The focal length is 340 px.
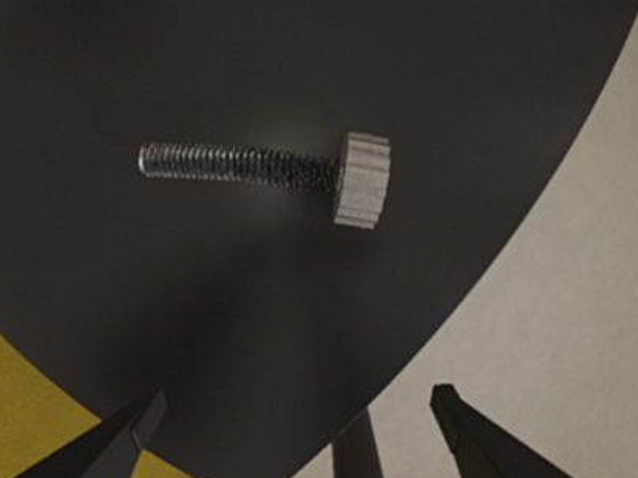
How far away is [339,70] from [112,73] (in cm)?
14.5

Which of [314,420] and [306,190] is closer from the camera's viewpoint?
[306,190]

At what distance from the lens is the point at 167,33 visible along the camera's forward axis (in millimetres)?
178

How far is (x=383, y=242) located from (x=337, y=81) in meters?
0.10

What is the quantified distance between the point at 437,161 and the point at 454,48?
78mm

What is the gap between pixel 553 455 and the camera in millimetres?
1167

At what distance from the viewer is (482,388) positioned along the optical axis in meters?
1.08

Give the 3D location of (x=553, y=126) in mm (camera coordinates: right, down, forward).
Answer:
(161, -84, 192)

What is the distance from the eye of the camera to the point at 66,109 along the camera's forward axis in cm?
18.2

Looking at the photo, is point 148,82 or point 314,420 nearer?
point 148,82

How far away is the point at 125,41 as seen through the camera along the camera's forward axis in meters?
0.18

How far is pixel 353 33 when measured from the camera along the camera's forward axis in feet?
0.60

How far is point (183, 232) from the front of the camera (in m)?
0.20

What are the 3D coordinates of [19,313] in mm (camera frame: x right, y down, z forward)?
(-250, 50, 203)

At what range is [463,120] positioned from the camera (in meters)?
0.19

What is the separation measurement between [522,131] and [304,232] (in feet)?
0.52
